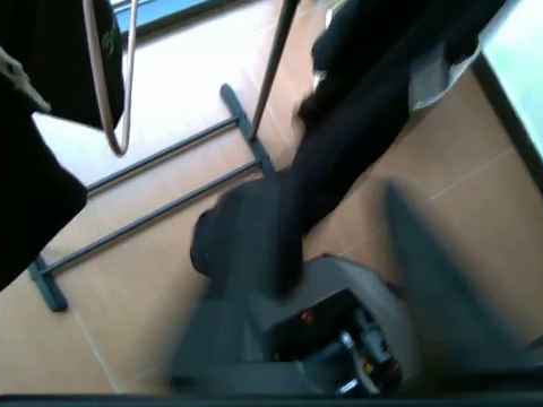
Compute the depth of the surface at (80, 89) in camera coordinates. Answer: The surface at (80, 89) sits about 473mm away.
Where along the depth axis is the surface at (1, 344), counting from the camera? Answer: Its depth is about 1062mm.
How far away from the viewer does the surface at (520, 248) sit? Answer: About 1293mm from the camera.
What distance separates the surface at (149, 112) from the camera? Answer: Estimated at 1194mm.
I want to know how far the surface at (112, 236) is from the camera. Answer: Roughly 1132mm from the viewpoint.
